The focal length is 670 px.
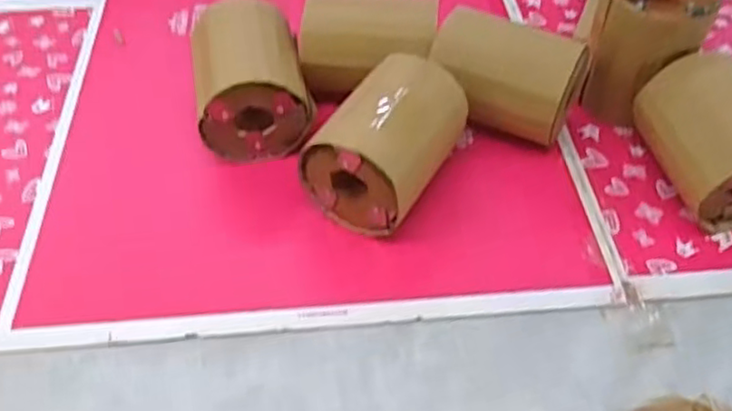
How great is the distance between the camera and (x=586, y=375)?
431 mm

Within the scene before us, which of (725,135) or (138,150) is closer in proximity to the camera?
(725,135)

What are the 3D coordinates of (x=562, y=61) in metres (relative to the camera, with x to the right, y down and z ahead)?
(0.148, -0.108, 0.504)

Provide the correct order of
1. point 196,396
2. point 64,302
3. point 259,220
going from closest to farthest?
point 196,396
point 64,302
point 259,220

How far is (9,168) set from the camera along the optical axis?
546 millimetres

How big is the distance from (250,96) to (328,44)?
9.1 centimetres

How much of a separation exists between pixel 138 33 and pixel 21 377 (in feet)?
1.208

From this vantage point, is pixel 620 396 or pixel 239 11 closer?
pixel 620 396

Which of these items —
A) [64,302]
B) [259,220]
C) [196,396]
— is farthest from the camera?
[259,220]

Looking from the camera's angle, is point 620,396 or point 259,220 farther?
point 259,220

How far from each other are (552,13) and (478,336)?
40.3 centimetres

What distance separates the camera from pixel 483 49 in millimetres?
521

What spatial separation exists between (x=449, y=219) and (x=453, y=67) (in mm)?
121

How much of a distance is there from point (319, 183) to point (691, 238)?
0.280 metres

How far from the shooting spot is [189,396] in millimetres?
412

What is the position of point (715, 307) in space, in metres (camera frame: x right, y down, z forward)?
(0.243, 0.071, 0.463)

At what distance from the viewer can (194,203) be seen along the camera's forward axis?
534 millimetres

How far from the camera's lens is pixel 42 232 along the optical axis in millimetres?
503

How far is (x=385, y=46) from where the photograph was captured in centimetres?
54.1

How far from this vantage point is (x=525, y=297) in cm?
46.4

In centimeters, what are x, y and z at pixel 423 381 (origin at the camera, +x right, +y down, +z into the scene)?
(3.6, 11.1, 42.1)

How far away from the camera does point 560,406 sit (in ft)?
1.362

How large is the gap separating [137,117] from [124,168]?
0.060 meters
